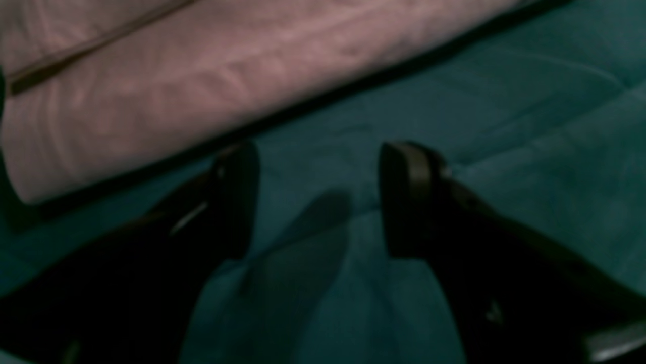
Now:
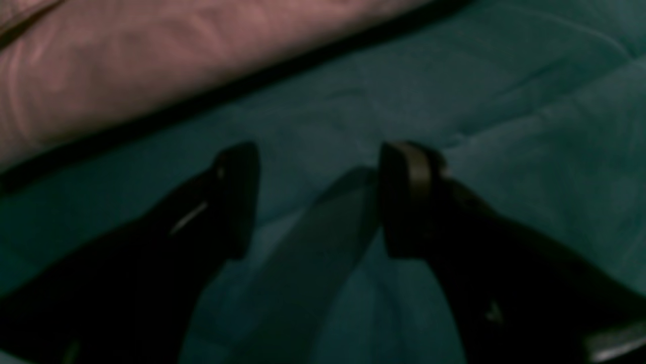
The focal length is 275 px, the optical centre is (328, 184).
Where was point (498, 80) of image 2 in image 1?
[493, 115]
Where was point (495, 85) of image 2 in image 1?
[490, 119]
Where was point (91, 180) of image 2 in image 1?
[124, 208]
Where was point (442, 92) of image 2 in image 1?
[441, 126]
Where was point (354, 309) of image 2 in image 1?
[359, 325]
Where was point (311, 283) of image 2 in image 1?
[319, 302]
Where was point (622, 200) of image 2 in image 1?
[614, 225]
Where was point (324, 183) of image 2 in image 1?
[332, 210]
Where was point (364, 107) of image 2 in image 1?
[368, 141]
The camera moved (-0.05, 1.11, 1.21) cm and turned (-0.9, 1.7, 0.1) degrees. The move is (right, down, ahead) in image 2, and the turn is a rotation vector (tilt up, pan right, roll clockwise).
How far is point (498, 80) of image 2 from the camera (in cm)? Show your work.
In image 1: (493, 115)
Lens distortion: small
Corrected for the turn = (493, 115) rotated by (0.9, -1.7, -0.1) degrees = (483, 111)
Parallax in y = 111 - 80 = 31 px
Pixels from centre = 111 - 184 = -73 px
Depth = (focal length × move down - pixels from centre × move ahead) / parallax = (275 × 1.11 - (-73) × 1.21) / 31 = (305.25 - (-88.33)) / 31 = 393.58 / 31 = 12.7 cm
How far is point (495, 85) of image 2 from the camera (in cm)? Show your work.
In image 1: (490, 119)
Lens distortion: small
Corrected for the turn = (490, 119) rotated by (0.9, -1.7, -0.1) degrees = (480, 115)
Parallax in y = 115 - 85 = 30 px
Pixels from centre = 115 - 184 = -69 px
Depth = (focal length × move down - pixels from centre × move ahead) / parallax = (275 × 1.11 - (-69) × 1.21) / 30 = (305.25 - (-83.49)) / 30 = 388.74 / 30 = 13.0 cm
